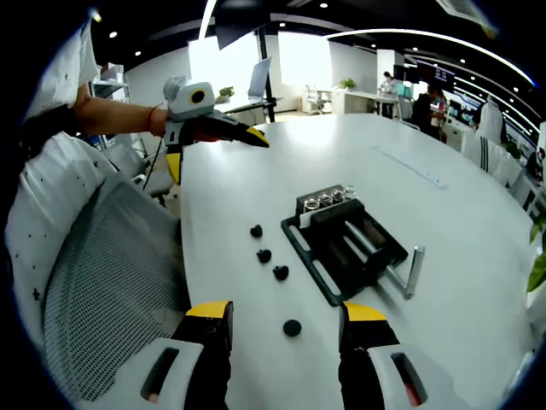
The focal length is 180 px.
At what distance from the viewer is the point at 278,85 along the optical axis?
3.755m

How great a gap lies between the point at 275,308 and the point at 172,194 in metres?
1.920

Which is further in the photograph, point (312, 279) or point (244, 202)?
point (244, 202)

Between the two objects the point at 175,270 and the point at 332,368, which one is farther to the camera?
the point at 175,270

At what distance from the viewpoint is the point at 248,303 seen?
0.638 ft

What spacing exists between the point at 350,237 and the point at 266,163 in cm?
30.7

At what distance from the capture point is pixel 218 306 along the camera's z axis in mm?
91

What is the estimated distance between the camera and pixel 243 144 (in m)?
0.575

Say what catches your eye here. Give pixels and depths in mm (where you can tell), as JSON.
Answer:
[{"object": "small dark vise", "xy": [344, 242], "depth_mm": 232}, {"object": "grey mesh chair", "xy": [111, 283]}, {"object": "others", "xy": [264, 254], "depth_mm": 230}]

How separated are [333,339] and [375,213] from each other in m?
0.217

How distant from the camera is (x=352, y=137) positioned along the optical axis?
58.4 cm

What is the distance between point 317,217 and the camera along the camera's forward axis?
0.741 feet

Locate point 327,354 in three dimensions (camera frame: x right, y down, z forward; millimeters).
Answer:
(46, 139, 144)

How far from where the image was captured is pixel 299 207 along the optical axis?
26.2 centimetres

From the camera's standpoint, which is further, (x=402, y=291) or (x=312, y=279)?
(x=312, y=279)

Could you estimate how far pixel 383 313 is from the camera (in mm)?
166

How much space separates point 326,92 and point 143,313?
4899 mm

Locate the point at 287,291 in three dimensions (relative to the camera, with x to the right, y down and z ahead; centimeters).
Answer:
(0.7, 8.5, 20.3)
